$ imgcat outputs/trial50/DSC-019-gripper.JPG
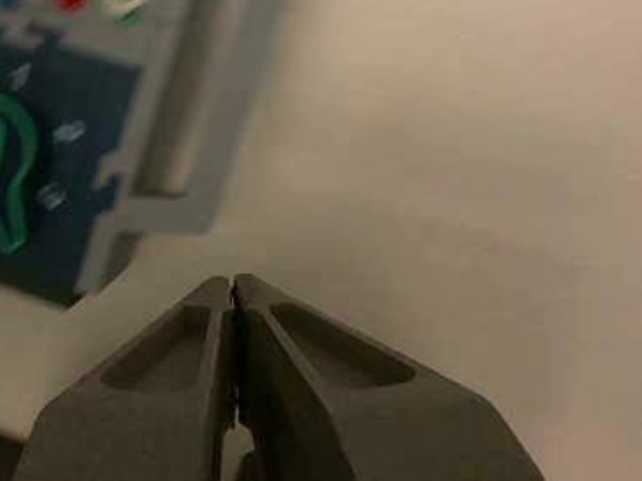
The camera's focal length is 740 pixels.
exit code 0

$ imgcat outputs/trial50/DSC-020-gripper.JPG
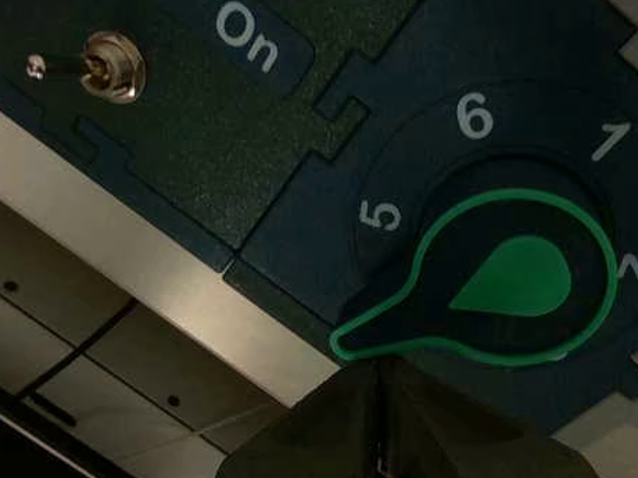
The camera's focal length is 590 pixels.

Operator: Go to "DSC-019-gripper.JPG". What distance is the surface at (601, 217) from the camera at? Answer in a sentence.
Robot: I'd say 16.0 inches.
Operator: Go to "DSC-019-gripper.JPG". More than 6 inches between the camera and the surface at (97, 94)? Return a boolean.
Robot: true
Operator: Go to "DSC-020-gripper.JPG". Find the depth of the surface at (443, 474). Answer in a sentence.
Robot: It's roughly 3.2 inches from the lens.
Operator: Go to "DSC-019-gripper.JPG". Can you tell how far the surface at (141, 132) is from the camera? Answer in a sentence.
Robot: That's 11.8 inches.
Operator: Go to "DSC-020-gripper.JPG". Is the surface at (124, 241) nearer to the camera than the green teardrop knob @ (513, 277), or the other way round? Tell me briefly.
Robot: The green teardrop knob @ (513, 277), I think.
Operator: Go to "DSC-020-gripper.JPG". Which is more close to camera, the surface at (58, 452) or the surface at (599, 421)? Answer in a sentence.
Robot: The surface at (599, 421) sits closer.
